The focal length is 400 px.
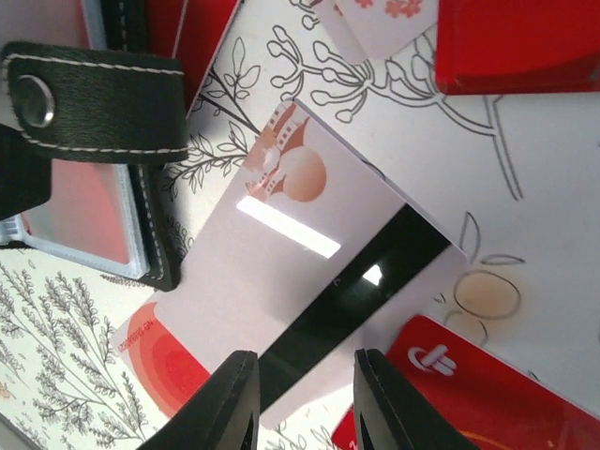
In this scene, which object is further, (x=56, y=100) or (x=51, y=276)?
(x=51, y=276)

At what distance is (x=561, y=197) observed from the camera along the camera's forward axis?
0.07 m

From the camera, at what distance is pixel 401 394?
0.07m

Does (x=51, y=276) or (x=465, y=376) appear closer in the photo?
(x=465, y=376)

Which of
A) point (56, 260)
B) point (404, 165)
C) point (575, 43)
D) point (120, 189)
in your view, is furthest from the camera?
point (56, 260)

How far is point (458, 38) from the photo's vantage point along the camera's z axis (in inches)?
2.73

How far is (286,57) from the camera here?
0.09 m

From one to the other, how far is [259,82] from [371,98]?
26 millimetres

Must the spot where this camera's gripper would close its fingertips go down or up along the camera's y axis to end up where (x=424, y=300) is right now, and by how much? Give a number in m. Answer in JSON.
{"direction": "up", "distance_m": 0.018}

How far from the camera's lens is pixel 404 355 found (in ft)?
0.32

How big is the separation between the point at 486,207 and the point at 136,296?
0.367 feet

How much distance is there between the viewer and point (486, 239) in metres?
0.08

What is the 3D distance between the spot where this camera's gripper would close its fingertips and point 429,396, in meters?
0.03

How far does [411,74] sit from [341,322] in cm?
5.9

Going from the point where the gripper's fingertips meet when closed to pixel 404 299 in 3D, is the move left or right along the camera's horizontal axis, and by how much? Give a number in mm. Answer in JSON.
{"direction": "right", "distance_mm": 21}

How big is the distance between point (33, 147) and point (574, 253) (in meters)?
0.11

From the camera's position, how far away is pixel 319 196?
9.3cm

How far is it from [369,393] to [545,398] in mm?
41

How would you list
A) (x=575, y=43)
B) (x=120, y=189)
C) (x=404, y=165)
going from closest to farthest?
(x=575, y=43) → (x=404, y=165) → (x=120, y=189)

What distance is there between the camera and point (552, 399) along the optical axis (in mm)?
84

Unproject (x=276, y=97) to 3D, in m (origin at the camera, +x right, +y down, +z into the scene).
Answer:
(-0.005, -0.029, 0.091)

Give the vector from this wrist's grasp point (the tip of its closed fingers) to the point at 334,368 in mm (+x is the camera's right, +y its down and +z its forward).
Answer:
(6, 4, 12)

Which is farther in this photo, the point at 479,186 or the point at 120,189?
the point at 120,189

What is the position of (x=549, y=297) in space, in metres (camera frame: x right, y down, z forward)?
(0.049, 0.014, 0.078)

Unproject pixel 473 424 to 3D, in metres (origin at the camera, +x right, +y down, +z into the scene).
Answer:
(0.041, 0.047, 0.094)

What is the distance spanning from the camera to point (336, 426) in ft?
0.37
